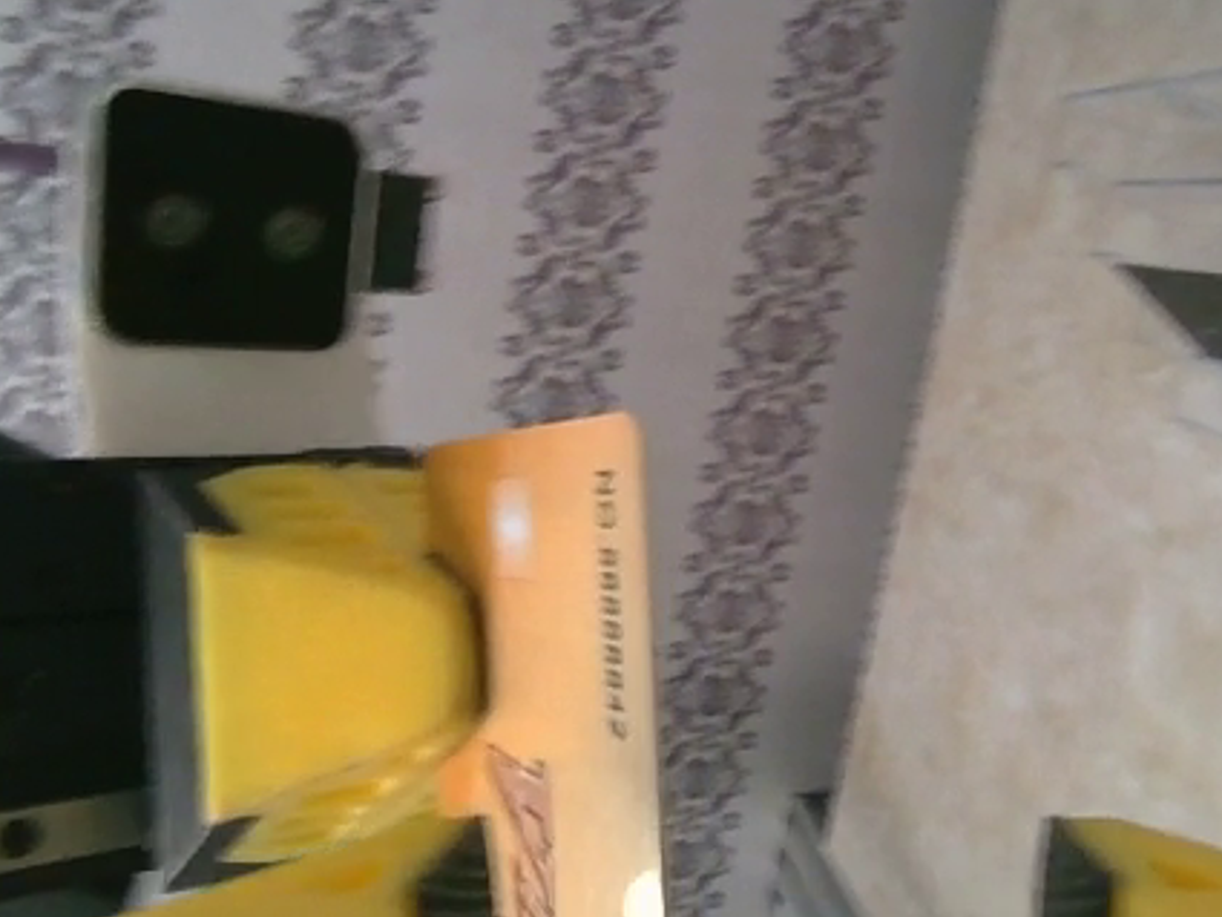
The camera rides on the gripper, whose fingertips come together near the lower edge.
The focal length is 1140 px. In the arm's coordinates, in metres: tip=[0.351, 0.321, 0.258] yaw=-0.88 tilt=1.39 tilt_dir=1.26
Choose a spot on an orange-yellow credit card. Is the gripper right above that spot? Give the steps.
Orange-yellow credit card: pixel (564, 751)
Going straight down, the gripper lands: right of the picture
Error right in the picture ~ -0.023 m
Error up in the picture ~ 0.015 m
Picture right, in the arm's axes = (cos(yaw), sin(yaw)) = (cos(-0.88), sin(-0.88)) = (0.637, -0.771)
Picture up, in the arm's axes = (-sin(yaw), cos(yaw)) = (0.771, 0.637)
Move = error right * picture right + error up * picture up = -0.023 * (0.637, -0.771) + 0.015 * (0.771, 0.637) = (-0.003, 0.027) m
Goal = tip + move = (0.351, 0.321) + (-0.003, 0.027) = (0.348, 0.348) m
Distance to move = sqrt((-0.003)**2 + 0.027**2) = 0.027 m
Lined up (within 0.02 m)? 0.027 >= 0.02, so no
